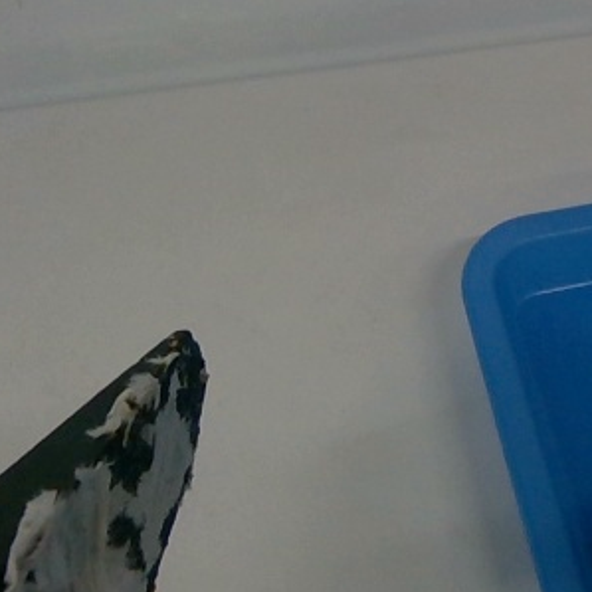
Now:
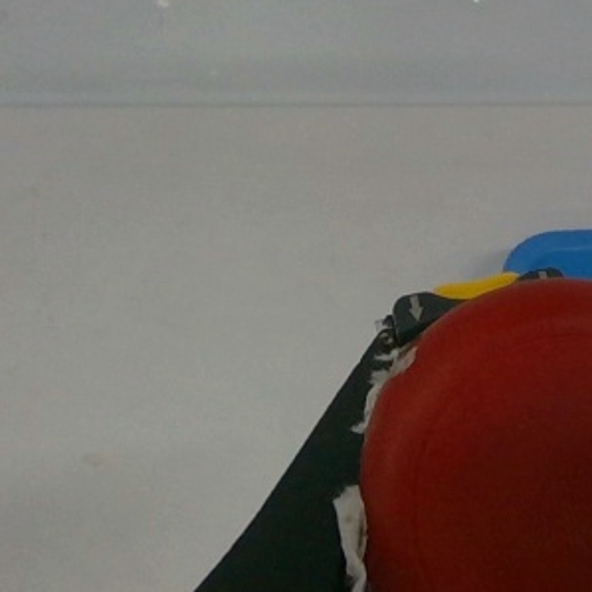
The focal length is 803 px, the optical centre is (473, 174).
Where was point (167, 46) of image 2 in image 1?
[36, 31]
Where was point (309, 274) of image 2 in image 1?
[232, 301]
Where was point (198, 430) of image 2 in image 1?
hidden
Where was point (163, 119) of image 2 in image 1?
[45, 122]
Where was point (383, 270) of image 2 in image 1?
[321, 284]
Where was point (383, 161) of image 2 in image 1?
[313, 142]
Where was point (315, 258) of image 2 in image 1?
[238, 279]
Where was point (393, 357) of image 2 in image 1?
on the gripper
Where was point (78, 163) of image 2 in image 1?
out of view
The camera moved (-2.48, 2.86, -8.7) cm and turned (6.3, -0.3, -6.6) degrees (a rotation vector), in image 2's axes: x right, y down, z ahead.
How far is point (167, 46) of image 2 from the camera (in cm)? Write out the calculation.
Match in image 1: (36, 31)
Lens distortion: small
Corrected for the turn = (36, 31) rotated by (-6.3, 0.3, 6.6) degrees = (63, 73)
Parallax in x = 63 - 167 = -104 px
Pixels from centre = 63 - 473 = -410 px
Depth = (focal length * move right - pixels from centre * move ahead) / parallax = (803 * (-2.48) - (-410) * (-8.7)) / (-104) = (-1991.44 - 3567) / (-104) = -5558.44 / (-104) = 53.4 cm
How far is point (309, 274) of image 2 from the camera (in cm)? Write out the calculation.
Match in image 1: (232, 301)
Lens distortion: small
Corrected for the turn = (232, 301) rotated by (-6.3, 0.3, 6.6) degrees = (213, 364)
Parallax in x = 213 - 309 = -96 px
Pixels from centre = 213 - 473 = -260 px
Depth = (focal length * move right - pixels from centre * move ahead) / parallax = (803 * (-2.48) - (-260) * (-8.7)) / (-96) = (-1991.44 - 2262) / (-96) = -4253.44 / (-96) = 44.3 cm
